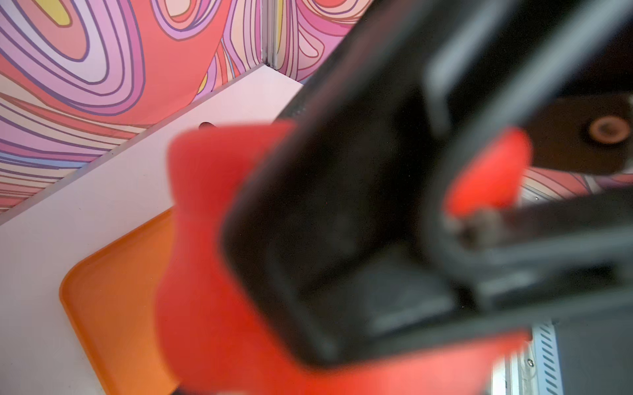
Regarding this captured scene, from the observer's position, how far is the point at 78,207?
1.173ft

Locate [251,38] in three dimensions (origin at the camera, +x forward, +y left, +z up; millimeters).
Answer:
(650, 195, 428)

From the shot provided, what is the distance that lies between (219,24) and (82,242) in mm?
514

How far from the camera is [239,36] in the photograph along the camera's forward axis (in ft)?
2.000

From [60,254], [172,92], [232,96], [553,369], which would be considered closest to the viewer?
[60,254]

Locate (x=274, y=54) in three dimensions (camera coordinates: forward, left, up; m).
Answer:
(0.734, 0.142, 0.434)

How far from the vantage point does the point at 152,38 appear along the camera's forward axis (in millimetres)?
429

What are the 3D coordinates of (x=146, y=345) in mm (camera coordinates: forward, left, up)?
(278, 216, -179)

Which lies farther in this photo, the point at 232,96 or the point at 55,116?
the point at 232,96

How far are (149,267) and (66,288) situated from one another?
0.092 m

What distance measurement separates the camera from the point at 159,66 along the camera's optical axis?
46.2cm

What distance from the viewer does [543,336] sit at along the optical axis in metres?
0.379

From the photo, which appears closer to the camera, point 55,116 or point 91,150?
point 55,116

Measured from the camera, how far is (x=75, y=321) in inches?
10.96

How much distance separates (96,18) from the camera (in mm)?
349

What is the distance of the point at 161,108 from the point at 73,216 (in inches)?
10.60

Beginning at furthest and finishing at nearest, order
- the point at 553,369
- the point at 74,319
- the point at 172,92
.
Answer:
the point at 172,92
the point at 553,369
the point at 74,319

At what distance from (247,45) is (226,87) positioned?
0.138m

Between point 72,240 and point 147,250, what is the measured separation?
107 mm

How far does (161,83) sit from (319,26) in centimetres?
42.5

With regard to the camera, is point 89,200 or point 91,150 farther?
point 91,150

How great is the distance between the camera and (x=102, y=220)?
1.159 feet

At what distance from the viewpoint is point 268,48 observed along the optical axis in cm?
72.5
